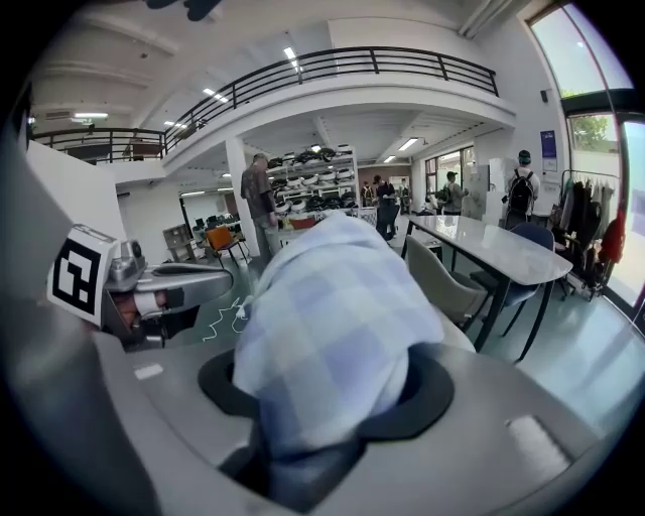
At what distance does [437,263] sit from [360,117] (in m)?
3.437

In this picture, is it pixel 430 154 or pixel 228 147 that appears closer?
pixel 228 147

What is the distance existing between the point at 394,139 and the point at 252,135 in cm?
371.9

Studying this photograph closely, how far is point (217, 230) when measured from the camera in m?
2.403

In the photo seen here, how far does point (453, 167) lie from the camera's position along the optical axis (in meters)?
3.608

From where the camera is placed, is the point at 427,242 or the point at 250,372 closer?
the point at 250,372

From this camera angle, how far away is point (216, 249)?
2.302 metres

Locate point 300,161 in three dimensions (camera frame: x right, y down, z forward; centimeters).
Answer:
(-40.5, -148.4, 220.2)

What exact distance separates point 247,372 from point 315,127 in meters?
3.969

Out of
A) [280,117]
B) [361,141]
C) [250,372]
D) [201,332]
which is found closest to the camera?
[250,372]

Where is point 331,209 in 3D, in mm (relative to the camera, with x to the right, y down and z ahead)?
(85, -765, 2514)

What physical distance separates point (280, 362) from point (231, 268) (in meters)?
3.009

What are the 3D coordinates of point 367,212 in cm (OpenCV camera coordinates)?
(96.0, -97.8, 339.7)

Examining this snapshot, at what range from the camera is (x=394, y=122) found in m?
2.572

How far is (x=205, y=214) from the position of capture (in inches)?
197.83

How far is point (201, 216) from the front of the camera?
502.6cm

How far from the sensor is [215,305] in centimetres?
152.5

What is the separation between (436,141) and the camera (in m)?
3.528

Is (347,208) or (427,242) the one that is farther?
(427,242)

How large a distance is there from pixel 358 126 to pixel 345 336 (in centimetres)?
413.0

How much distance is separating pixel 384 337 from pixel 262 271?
2.437 meters

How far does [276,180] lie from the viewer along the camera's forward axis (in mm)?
2460

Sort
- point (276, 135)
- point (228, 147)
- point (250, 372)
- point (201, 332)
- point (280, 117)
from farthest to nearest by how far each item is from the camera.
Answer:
point (276, 135)
point (228, 147)
point (280, 117)
point (201, 332)
point (250, 372)
